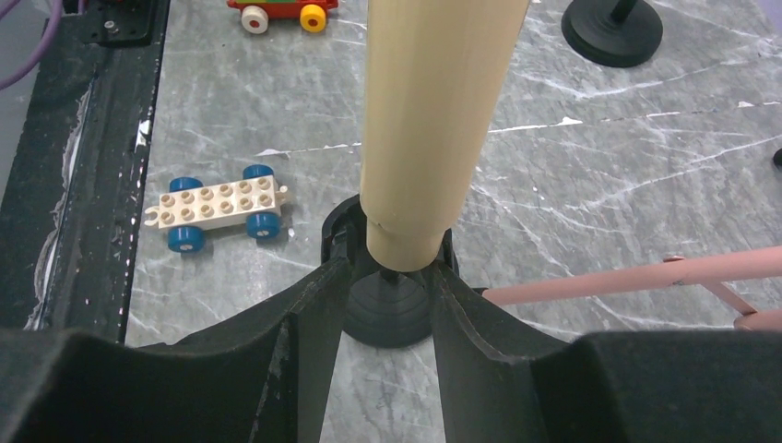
**Side offset from my fingertips to the black stand near (611,31), in cm? Count right as positive.**
24.1

**Along the tool's pointing axis, how far past the tip is the black stand near (611,31), in cm?**
36.1

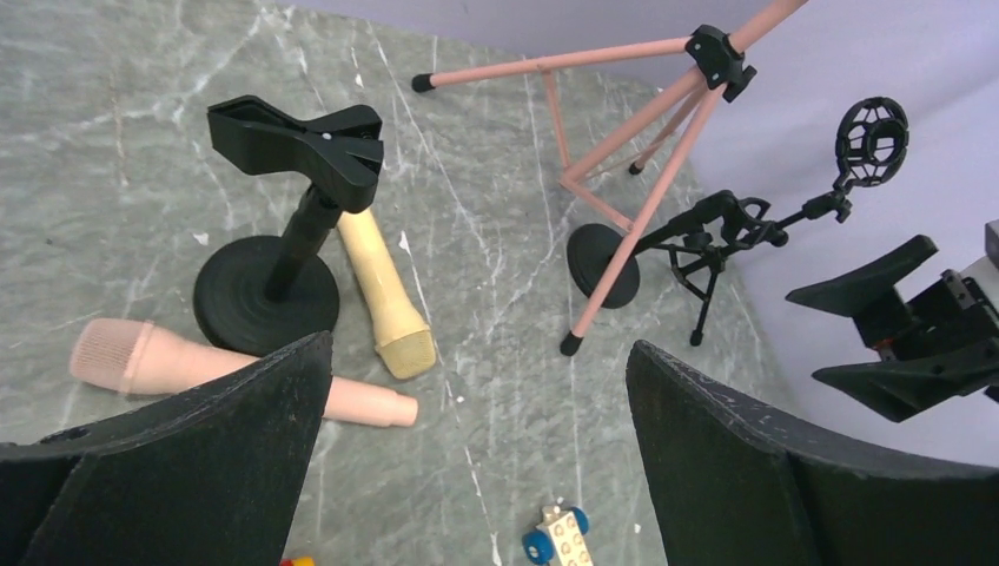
**Side offset from my fingertips to the pale yellow microphone near (404,341), in cm? Positive means right.**
-7.3

**Along the tool's pointing axis, how far past the tip is the pale yellow microphone near (404,341), in cm?**
14.9

